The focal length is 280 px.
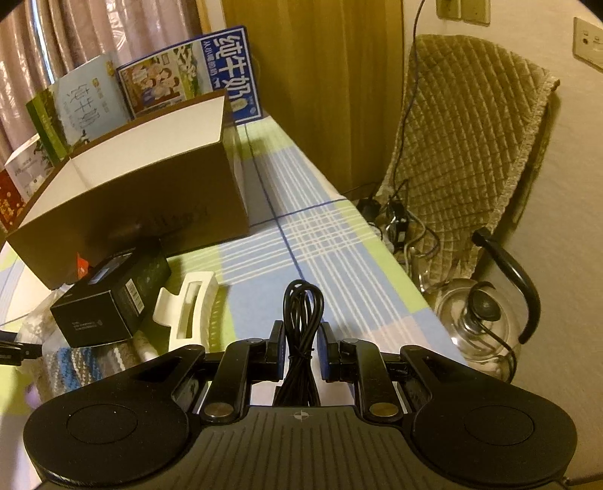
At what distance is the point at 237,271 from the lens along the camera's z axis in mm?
278

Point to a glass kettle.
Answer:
(479,320)

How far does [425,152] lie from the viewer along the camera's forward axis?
68.2cm

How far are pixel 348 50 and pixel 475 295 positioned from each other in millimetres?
686

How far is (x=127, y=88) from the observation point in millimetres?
422

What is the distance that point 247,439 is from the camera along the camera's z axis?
47mm

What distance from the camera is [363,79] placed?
68.2cm

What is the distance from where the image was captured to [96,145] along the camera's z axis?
0.39 metres

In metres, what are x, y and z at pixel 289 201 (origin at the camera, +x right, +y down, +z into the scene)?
(-0.016, -0.073, 0.345)

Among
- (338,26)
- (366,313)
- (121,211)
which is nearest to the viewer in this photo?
(366,313)

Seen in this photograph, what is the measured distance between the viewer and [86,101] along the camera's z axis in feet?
1.20

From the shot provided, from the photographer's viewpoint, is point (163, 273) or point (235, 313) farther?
point (163, 273)

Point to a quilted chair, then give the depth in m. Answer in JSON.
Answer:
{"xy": [470, 150], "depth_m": 0.527}

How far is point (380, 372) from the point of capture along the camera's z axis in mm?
72

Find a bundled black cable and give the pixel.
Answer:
[301,339]

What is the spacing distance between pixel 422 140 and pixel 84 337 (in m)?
0.82

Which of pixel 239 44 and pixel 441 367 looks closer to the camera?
pixel 441 367

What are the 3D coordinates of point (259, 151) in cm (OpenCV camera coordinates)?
(-7.4, -18.8, 45.5)

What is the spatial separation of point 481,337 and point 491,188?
0.35 meters
